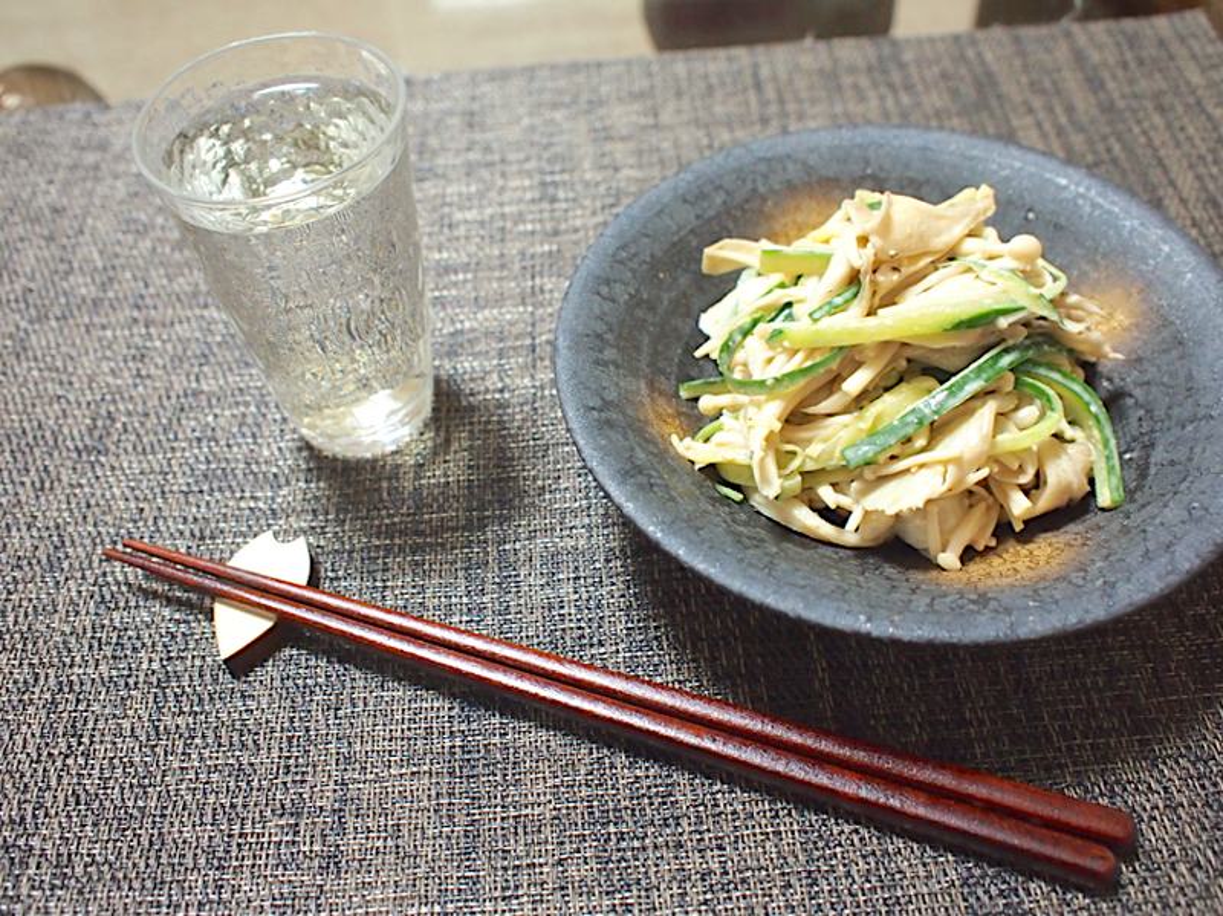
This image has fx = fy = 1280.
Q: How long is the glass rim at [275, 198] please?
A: 6.4 cm.
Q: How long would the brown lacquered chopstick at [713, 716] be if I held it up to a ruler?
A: 22.8 cm.
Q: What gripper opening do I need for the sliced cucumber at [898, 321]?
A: 0.7 cm.
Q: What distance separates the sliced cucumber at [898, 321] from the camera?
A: 29.4 cm.
